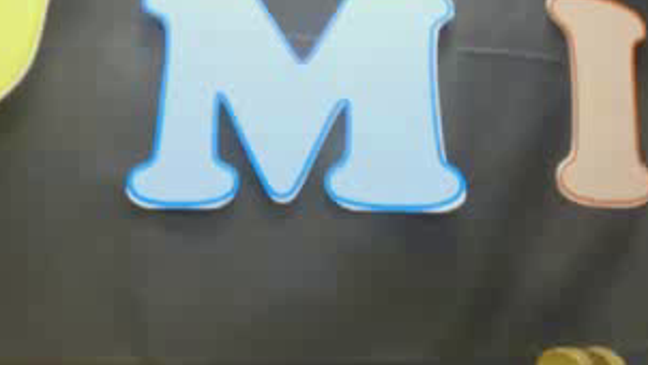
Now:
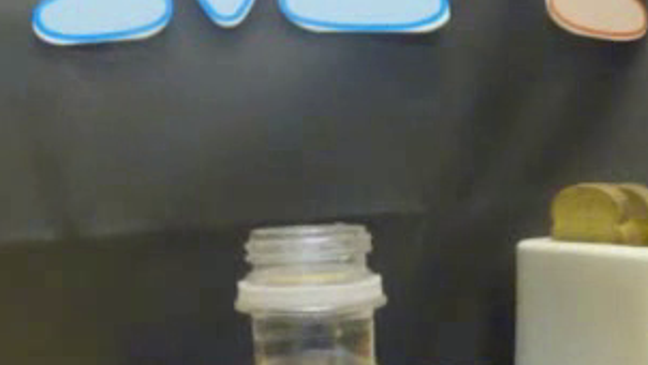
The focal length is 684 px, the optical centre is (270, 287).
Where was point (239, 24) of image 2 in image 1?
[290, 201]
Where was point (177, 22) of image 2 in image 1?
[241, 196]
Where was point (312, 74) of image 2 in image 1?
[347, 244]
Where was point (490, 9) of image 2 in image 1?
[505, 184]
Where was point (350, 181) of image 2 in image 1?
[373, 335]
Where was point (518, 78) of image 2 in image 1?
[526, 246]
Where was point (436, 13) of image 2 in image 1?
[454, 195]
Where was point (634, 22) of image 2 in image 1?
[638, 190]
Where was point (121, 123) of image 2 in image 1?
[193, 275]
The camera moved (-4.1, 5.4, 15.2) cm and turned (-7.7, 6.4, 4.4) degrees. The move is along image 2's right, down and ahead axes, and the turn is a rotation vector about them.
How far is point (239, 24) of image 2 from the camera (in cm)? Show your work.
In image 1: (290, 201)
Lens distortion: too large to triangulate
Depth: about 54.8 cm
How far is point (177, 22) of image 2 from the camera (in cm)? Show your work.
In image 1: (241, 196)
Lens distortion: too large to triangulate
Depth: about 54.1 cm
